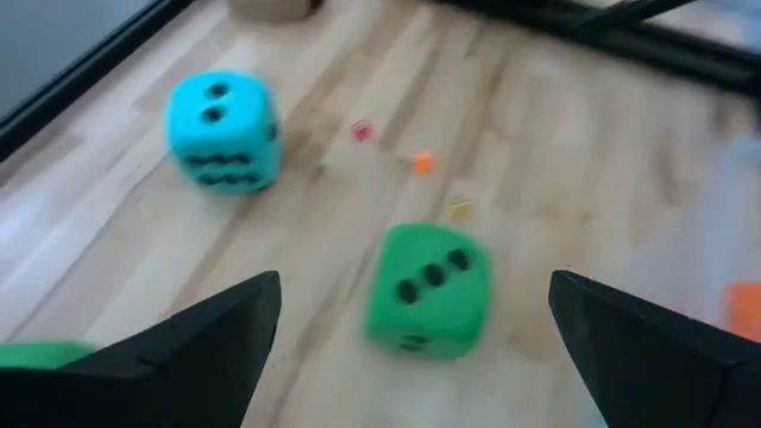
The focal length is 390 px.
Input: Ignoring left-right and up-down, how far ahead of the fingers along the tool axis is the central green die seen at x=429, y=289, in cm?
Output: 12.3 centimetres
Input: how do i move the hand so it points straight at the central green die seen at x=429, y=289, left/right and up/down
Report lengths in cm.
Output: 1.9 centimetres right, then 7.4 centimetres down
